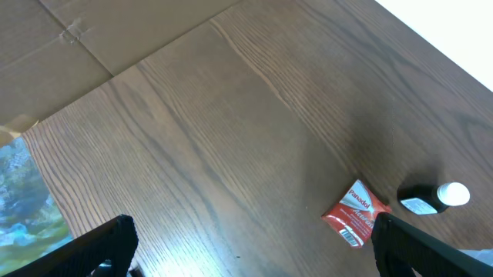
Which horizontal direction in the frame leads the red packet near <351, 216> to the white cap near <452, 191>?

right

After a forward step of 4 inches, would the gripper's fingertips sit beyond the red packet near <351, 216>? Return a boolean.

False

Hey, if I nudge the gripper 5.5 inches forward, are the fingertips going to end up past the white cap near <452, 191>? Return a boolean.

False

